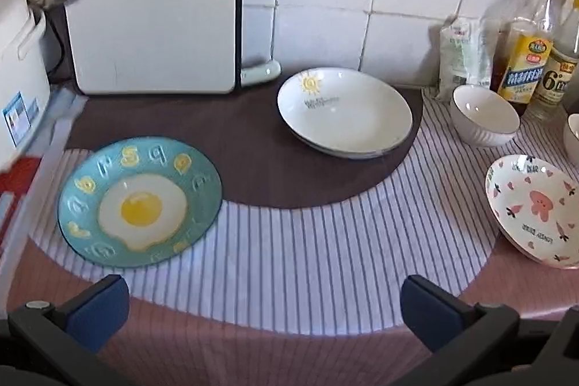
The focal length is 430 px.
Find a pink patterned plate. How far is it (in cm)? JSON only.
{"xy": [541, 210], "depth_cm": 51.9}
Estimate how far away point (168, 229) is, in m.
0.487
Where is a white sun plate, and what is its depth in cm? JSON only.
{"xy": [344, 111], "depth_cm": 64.7}
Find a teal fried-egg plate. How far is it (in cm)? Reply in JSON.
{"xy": [140, 202], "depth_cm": 51.2}
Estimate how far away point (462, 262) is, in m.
0.472
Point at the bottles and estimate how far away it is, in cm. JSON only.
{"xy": [525, 59], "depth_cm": 59.7}
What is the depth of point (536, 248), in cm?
47.4
